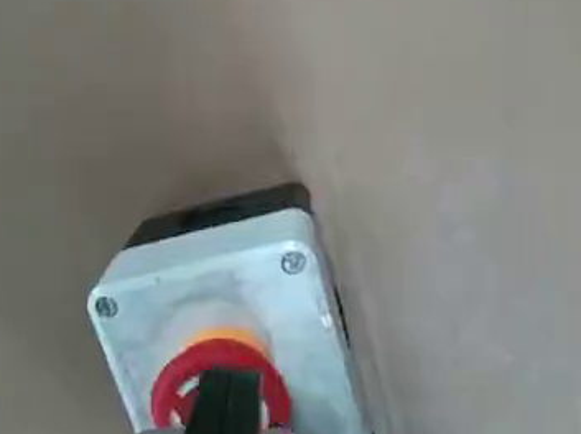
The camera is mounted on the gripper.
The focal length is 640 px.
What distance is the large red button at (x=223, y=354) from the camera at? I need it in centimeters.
17.8

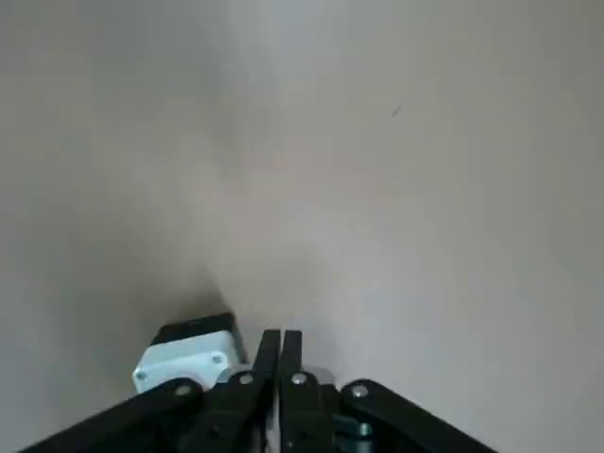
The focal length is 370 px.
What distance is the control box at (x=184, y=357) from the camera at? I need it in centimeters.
27.3

